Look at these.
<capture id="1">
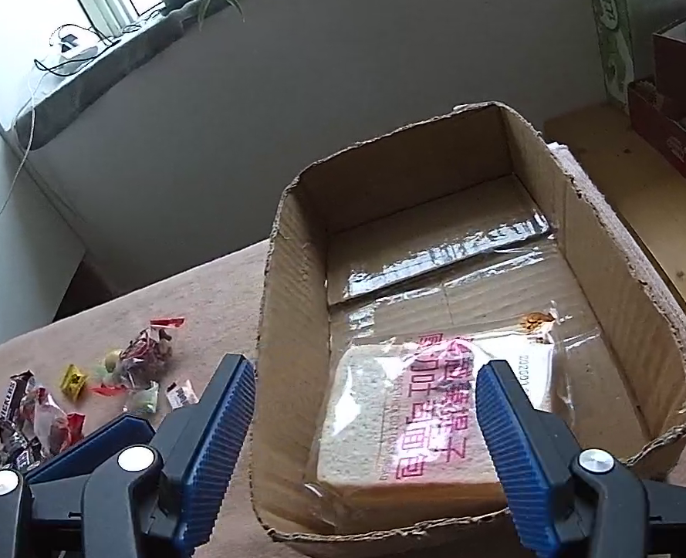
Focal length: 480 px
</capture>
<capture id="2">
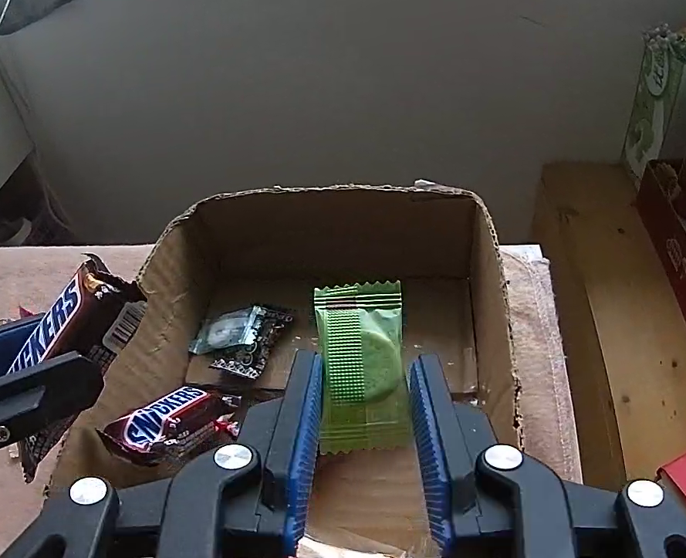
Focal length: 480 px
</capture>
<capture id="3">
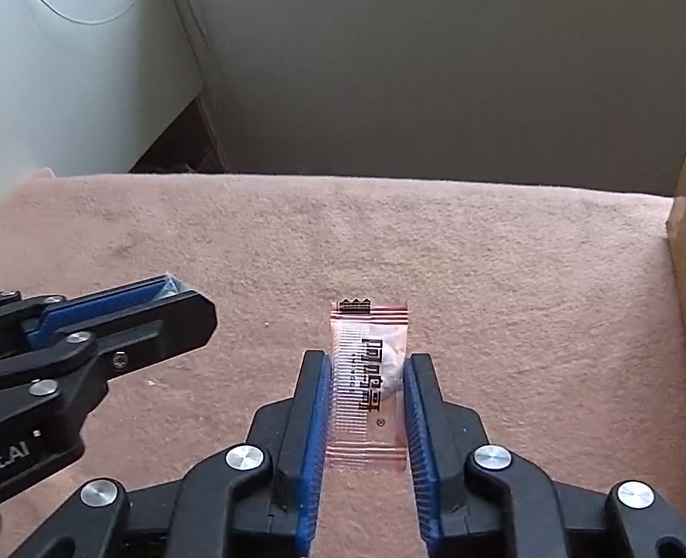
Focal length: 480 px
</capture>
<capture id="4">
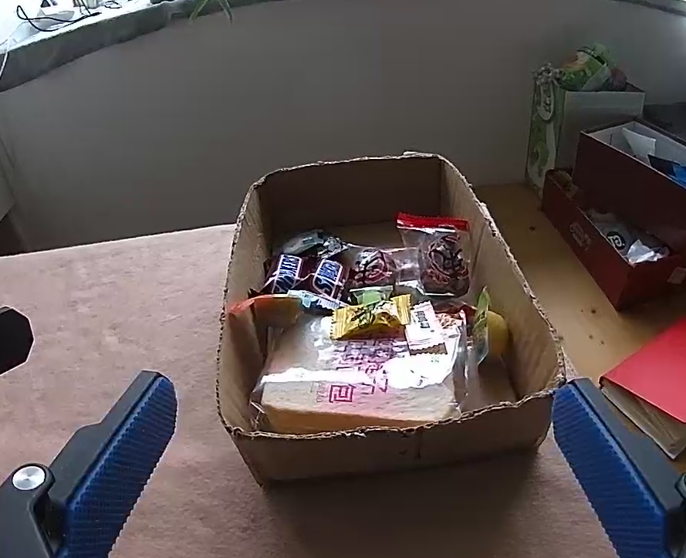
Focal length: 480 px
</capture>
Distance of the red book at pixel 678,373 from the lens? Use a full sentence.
In camera coordinates, the red book at pixel 678,373 has a depth of 49 centimetres.
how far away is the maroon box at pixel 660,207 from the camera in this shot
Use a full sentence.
The distance between the lens and the maroon box at pixel 660,207 is 61 centimetres.
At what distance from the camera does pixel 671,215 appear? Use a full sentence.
From the viewpoint of this photo, pixel 671,215 is 59 centimetres away.
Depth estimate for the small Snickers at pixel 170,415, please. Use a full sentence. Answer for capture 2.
Looking through the camera, the small Snickers at pixel 170,415 is about 19 centimetres away.
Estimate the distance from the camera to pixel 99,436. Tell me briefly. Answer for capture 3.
Looking through the camera, pixel 99,436 is about 22 centimetres away.
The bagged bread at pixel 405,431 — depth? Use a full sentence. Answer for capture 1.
The bagged bread at pixel 405,431 lies at roughly 19 centimetres from the camera.
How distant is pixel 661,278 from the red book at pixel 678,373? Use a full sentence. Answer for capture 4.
A straight line from the red book at pixel 678,373 to pixel 661,278 would be 18 centimetres long.
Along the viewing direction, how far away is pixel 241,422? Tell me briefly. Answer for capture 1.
The depth at pixel 241,422 is 11 centimetres.
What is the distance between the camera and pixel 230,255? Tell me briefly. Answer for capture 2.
Pixel 230,255 lies at roughly 28 centimetres from the camera.
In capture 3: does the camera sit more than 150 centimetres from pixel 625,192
no
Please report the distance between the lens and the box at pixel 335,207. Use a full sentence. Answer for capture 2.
The image puts the box at pixel 335,207 at a depth of 25 centimetres.
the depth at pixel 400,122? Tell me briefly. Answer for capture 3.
Measured from the camera, pixel 400,122 is 74 centimetres away.
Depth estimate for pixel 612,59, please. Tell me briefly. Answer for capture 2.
The distance between the lens and pixel 612,59 is 57 centimetres.
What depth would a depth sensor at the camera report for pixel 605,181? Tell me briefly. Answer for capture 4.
Measured from the camera, pixel 605,181 is 69 centimetres away.
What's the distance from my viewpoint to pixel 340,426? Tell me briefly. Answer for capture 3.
In camera coordinates, pixel 340,426 has a depth of 12 centimetres.
